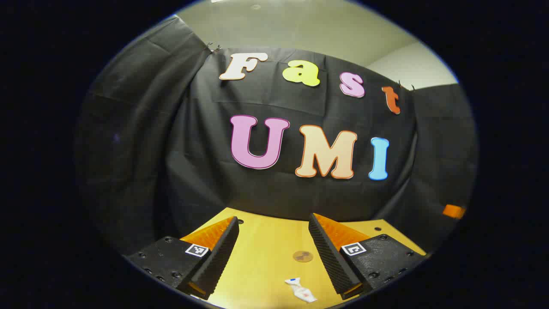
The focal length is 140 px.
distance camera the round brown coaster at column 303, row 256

approximately 40 centimetres

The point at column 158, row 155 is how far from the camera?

approximately 60 centimetres

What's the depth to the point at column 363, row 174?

approximately 72 centimetres

